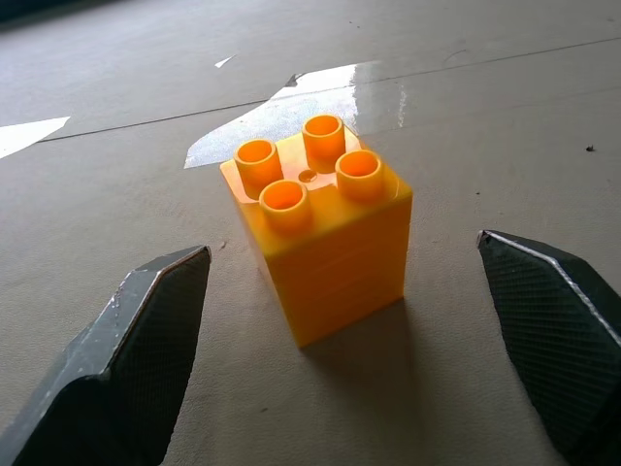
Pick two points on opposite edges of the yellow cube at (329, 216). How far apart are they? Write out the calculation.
True size ≈ 4.9 cm
Edges: (290, 137), (376, 310)
Size in the image = √((376 - 290)² + (310 - 137)²) = 193 px
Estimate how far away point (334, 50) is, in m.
0.208
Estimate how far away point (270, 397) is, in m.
0.088
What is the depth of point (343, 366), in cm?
9.2
